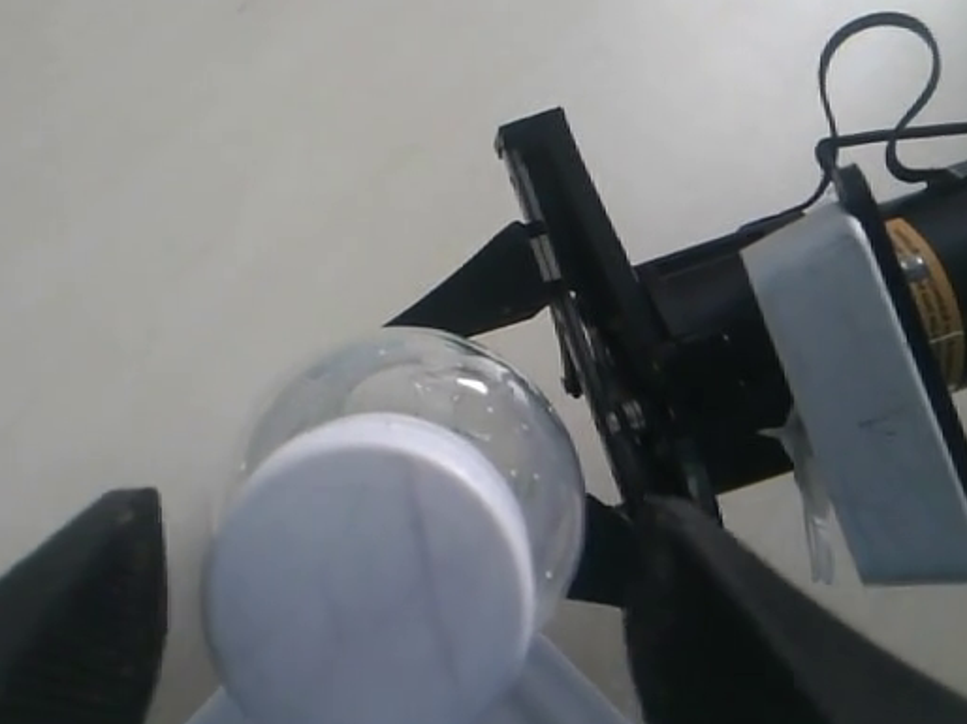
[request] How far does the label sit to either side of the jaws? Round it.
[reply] right: 0.12 m
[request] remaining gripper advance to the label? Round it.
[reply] 0.11 m
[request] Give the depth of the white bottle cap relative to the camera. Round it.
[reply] 0.10 m
